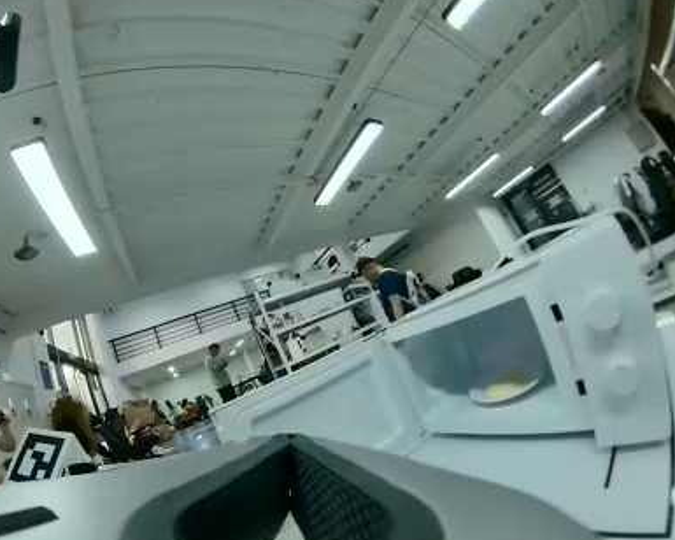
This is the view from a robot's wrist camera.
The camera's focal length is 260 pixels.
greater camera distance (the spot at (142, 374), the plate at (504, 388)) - the spot at (142, 374)
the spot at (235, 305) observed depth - 4.65 m
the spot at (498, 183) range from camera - 4.80 m
